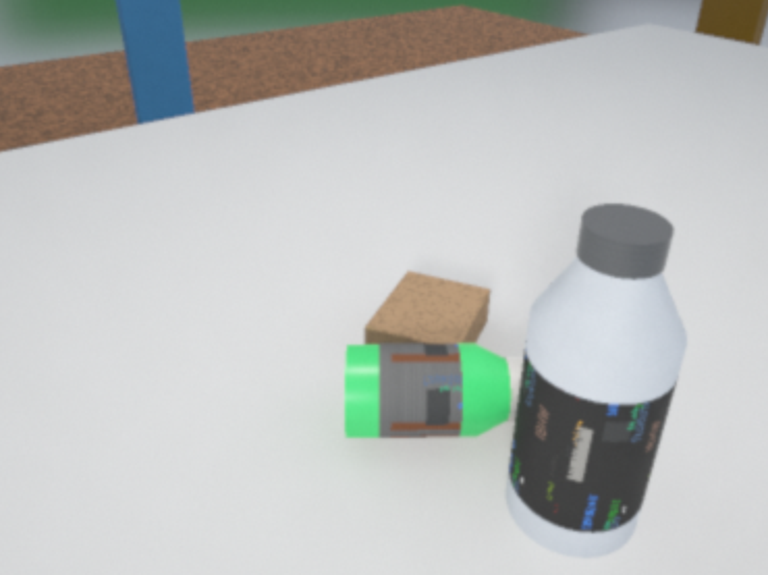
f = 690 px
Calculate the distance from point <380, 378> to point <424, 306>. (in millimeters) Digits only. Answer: 84
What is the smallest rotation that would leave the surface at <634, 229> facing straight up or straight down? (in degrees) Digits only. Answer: 0
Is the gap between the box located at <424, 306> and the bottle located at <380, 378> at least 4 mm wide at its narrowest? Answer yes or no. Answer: Yes
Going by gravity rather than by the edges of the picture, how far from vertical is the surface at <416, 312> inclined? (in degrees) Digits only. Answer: 90
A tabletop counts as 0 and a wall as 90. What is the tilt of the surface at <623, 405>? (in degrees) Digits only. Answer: 89
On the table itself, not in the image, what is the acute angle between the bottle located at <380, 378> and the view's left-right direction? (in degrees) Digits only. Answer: 0
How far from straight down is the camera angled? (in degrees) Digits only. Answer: 57
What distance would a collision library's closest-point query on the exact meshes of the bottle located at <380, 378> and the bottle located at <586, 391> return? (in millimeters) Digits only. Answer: 6
